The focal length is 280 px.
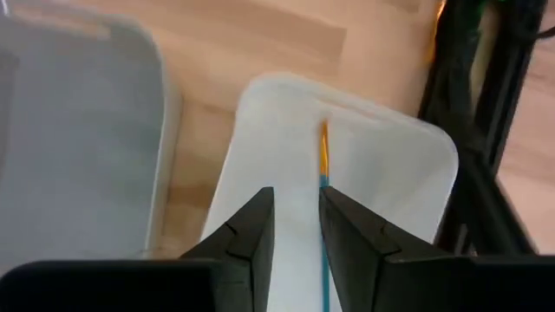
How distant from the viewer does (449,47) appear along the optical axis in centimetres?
23.8

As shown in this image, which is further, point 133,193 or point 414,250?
point 133,193

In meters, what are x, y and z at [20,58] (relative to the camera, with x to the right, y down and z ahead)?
(-0.197, -0.075, 0.214)

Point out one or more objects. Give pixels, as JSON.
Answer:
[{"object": "thin orange-and-blue brush", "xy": [323, 152]}, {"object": "white tray", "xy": [381, 173]}]

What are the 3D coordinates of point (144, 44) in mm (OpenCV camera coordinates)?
(-107, -90, 225)

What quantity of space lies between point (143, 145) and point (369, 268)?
213mm

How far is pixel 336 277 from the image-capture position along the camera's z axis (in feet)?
0.290

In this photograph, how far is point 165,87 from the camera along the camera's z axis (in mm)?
228

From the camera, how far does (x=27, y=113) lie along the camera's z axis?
8.58 inches

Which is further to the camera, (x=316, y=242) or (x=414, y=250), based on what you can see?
(x=316, y=242)

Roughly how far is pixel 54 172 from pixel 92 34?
11.4cm

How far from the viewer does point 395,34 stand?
0.251 meters

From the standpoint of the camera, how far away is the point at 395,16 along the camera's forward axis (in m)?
0.250

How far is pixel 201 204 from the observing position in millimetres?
237

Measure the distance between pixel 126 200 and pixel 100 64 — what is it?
110 mm

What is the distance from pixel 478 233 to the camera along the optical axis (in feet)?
0.546

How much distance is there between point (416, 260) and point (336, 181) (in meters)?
0.141
